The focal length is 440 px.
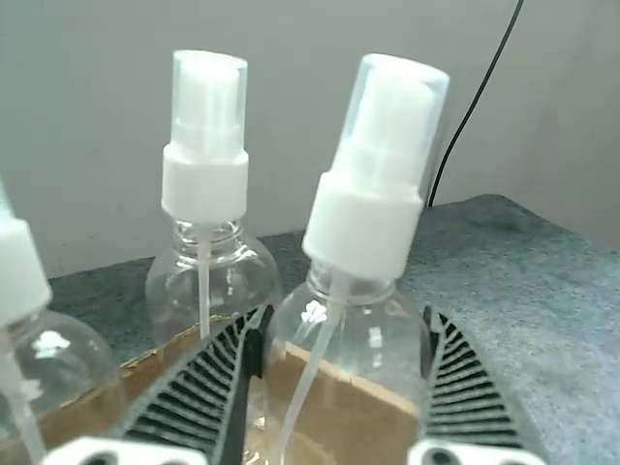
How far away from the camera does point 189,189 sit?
112 mm

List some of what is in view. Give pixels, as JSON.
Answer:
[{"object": "capped bottle", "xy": [349, 363]}]

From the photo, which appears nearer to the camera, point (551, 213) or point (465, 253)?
point (465, 253)

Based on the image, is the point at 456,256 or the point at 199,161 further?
the point at 456,256

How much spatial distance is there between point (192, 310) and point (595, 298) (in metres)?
0.263

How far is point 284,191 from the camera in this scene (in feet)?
1.171

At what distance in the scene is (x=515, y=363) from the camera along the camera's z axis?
0.226 metres

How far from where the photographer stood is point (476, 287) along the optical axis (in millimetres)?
292

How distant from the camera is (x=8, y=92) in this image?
0.839 feet

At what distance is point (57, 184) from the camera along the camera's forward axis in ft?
0.934

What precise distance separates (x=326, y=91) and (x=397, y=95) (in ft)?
0.917

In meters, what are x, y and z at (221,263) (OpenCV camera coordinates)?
(-0.029, 0.009, 0.125)

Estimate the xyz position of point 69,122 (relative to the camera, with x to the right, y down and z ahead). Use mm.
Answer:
(-158, -69, 275)

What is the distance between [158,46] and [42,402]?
0.251 meters

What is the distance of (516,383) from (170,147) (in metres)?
0.192

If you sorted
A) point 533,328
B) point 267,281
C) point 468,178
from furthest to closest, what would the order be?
point 468,178
point 533,328
point 267,281

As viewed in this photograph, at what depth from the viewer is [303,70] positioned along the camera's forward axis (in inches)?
12.90

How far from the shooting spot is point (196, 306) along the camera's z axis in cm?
12.8
